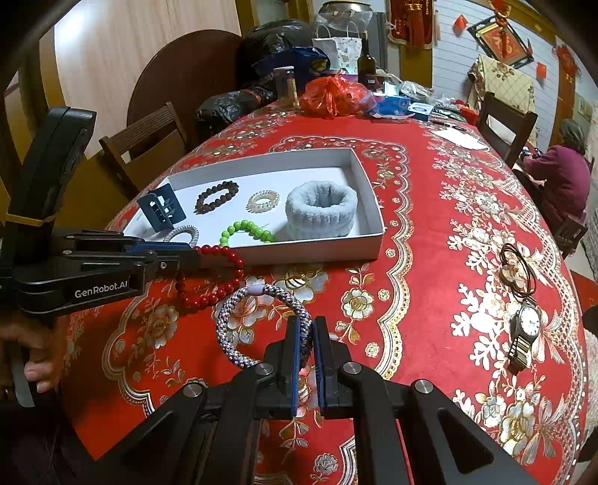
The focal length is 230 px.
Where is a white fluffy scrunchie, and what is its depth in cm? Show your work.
Position in the image: (320, 209)
Opposite edges: (285, 211), (356, 207)
Span in the image = sqrt((356 - 285)^2 + (211 - 207)^2) = 71 px
Actual span: about 6.7 cm
Distance from the camera = focal length * actual span / span in the image = 230 * 6.7 / 71 = 21.7 cm
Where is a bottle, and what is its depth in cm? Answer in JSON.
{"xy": [366, 80], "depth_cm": 67.2}
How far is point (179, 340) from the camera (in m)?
0.186
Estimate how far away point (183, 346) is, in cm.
18.2
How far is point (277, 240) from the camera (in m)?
0.249
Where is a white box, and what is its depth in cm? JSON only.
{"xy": [283, 171], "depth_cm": 36.0}
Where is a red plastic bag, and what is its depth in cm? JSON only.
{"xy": [331, 96], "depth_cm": 55.5}
